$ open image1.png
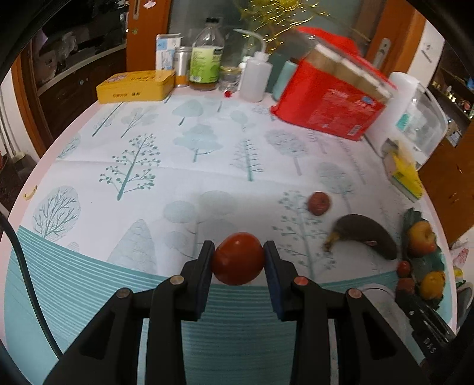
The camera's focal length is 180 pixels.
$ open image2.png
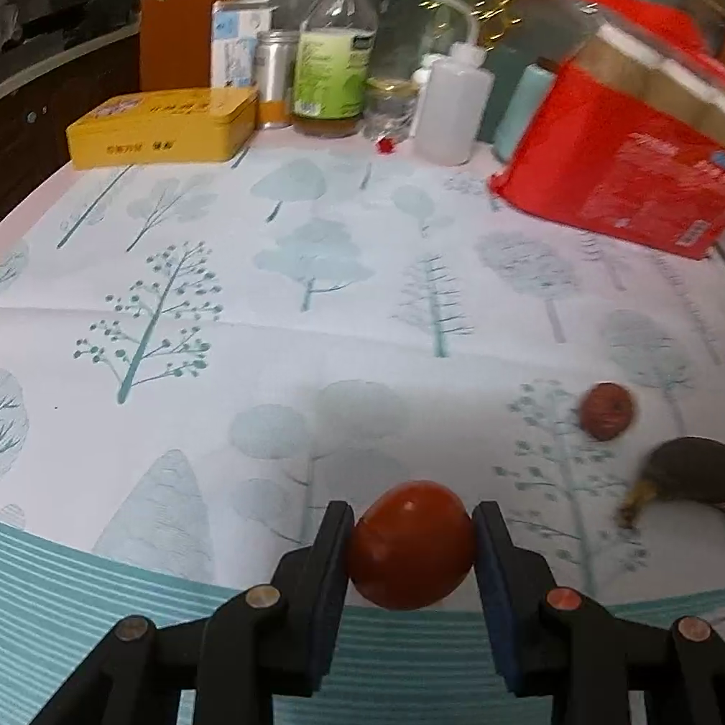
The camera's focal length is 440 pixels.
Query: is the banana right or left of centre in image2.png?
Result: Right.
